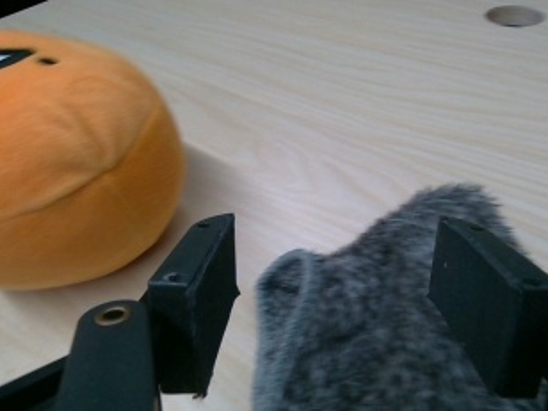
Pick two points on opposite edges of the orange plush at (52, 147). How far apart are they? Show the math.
Real size ≈ 10.6 cm
Opposite edges: (52, 36), (52, 285)
Apparent size = 285 − 36 = 249 px
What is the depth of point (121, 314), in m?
0.066
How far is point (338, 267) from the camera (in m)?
0.163
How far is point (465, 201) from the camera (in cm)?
16.5
